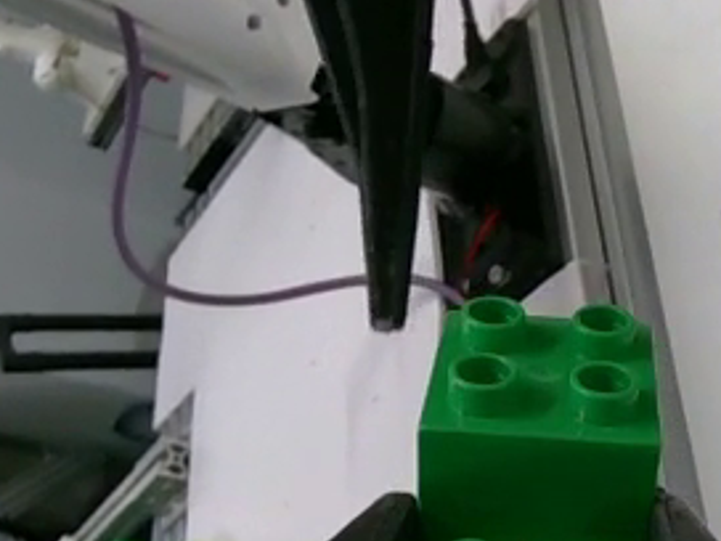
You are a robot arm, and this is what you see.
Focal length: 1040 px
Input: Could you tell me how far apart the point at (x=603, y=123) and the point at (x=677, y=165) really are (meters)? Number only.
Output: 0.075
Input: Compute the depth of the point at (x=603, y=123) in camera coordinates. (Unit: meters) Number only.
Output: 0.556
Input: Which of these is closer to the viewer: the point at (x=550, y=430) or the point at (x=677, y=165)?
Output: point at (x=550, y=430)
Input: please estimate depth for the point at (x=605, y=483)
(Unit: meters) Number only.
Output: 0.129
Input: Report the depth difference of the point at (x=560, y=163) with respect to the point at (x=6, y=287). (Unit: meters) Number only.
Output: -2.232
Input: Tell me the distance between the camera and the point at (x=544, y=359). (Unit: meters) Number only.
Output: 0.142
